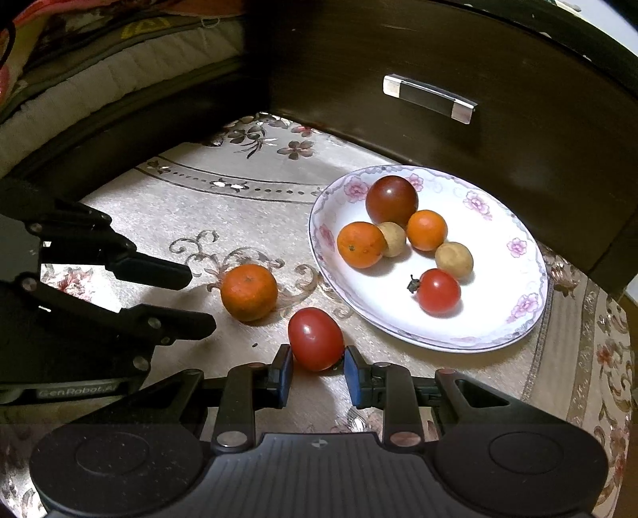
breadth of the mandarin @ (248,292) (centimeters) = 3.4
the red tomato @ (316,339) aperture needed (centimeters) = 2.5
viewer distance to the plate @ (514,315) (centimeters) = 16.2
